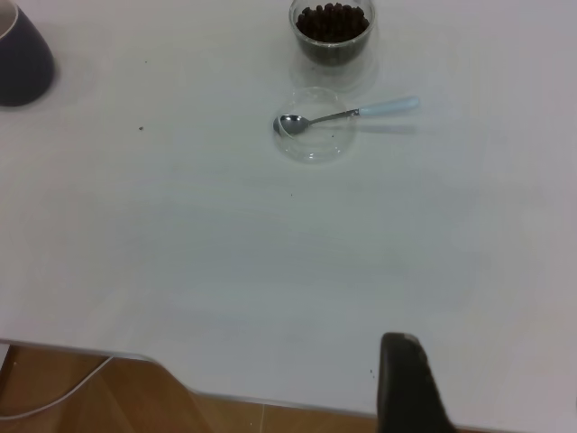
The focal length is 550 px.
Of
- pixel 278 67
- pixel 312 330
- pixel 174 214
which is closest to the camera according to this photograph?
pixel 312 330

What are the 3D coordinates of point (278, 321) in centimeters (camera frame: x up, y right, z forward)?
(-8.8, -0.5, 48.3)

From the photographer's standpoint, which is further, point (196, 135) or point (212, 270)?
point (196, 135)

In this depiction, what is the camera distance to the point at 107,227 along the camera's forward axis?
1.771ft

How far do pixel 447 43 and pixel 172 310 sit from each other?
1.365 feet

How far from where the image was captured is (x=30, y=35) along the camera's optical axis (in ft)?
1.880

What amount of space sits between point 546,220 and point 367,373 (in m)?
0.220

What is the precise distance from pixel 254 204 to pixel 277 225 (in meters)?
0.034

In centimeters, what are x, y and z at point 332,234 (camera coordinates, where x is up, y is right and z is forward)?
(-1.3, 4.6, 51.8)

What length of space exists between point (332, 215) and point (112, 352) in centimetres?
23.5

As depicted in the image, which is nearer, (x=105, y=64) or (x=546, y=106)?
(x=546, y=106)

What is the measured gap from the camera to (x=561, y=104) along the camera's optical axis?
22.35 inches

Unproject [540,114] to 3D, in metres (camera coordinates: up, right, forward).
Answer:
(0.109, 0.261, 0.564)

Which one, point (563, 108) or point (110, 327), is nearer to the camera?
point (110, 327)

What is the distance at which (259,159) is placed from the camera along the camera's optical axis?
565 millimetres

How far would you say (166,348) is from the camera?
47.9cm

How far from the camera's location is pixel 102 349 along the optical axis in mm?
484

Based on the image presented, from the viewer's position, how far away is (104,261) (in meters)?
0.523

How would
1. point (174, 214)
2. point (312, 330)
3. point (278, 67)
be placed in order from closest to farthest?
point (312, 330) < point (174, 214) < point (278, 67)

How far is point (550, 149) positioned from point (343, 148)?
20.1 centimetres

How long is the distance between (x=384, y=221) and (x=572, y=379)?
20.1 centimetres

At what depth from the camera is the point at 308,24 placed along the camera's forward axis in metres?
0.565

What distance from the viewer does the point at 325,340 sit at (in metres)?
0.472
